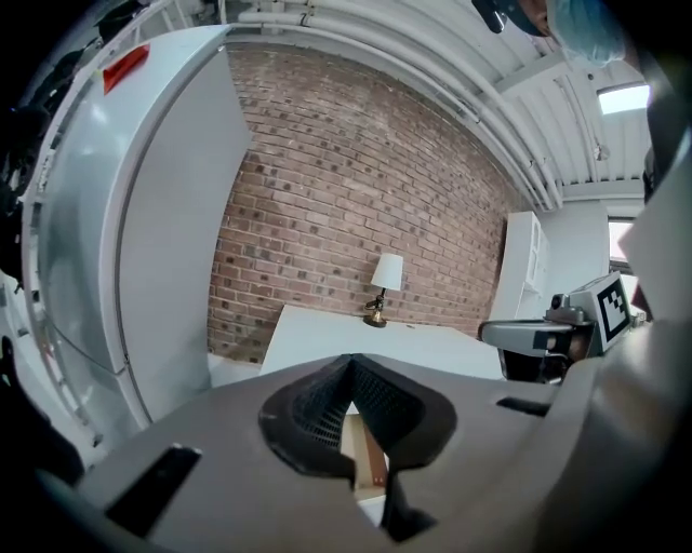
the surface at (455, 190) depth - 103 cm.
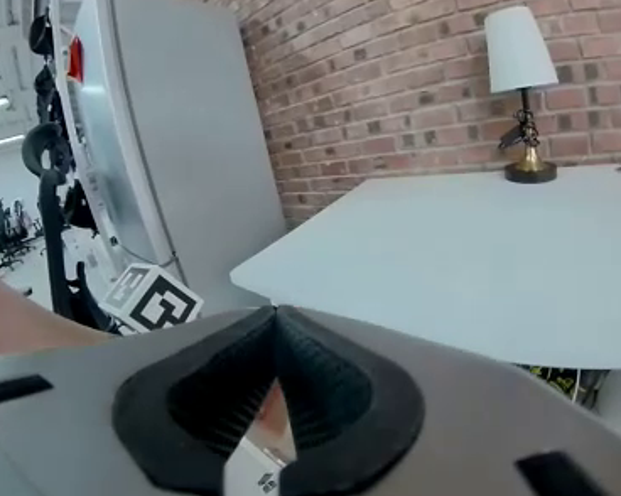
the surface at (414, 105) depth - 64 cm.
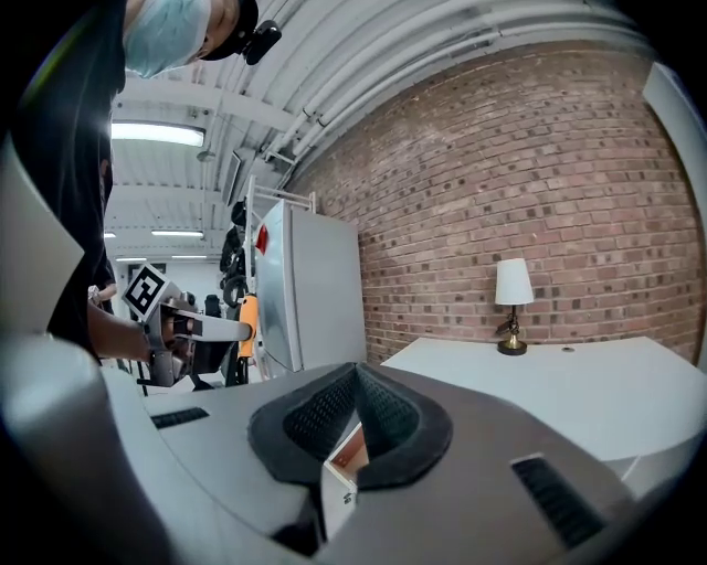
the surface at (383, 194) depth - 106 cm.
